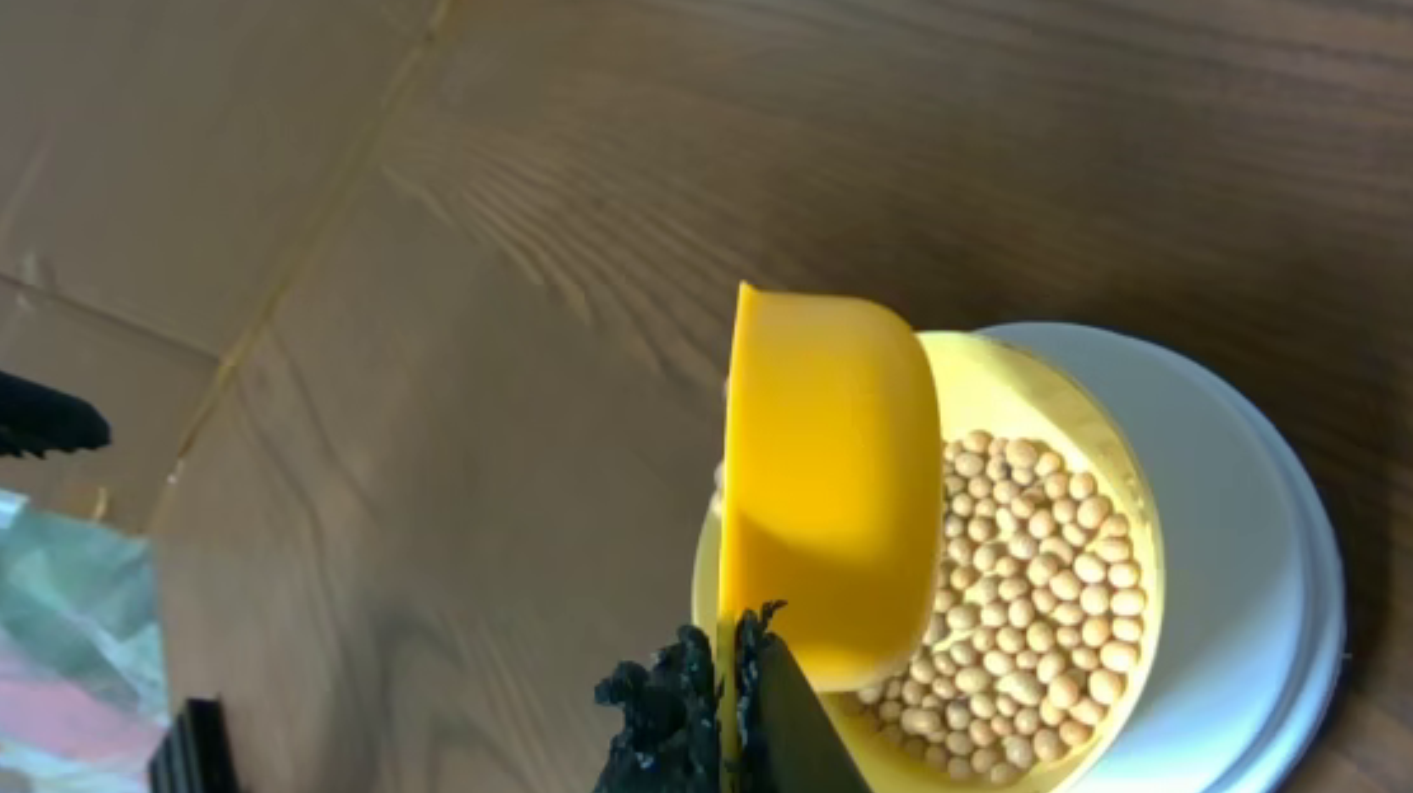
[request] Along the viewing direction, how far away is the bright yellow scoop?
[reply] 11.5 cm
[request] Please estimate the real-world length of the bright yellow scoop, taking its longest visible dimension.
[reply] 6.1 cm
